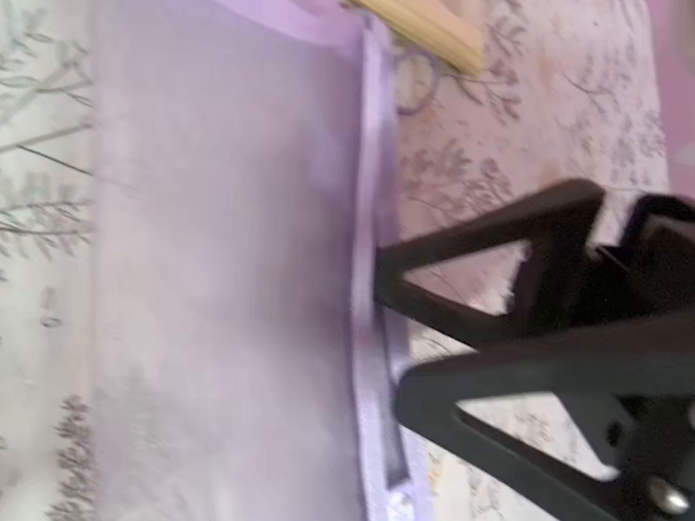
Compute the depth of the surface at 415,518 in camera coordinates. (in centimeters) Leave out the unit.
22.7

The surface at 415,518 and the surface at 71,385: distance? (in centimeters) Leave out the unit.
15.4

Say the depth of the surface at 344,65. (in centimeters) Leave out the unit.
22.7

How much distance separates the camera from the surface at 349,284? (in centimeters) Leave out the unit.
21.4

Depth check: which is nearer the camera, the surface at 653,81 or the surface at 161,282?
surface at 161,282

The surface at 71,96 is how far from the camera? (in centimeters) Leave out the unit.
13.6

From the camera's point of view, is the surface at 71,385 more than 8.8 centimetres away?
Yep.

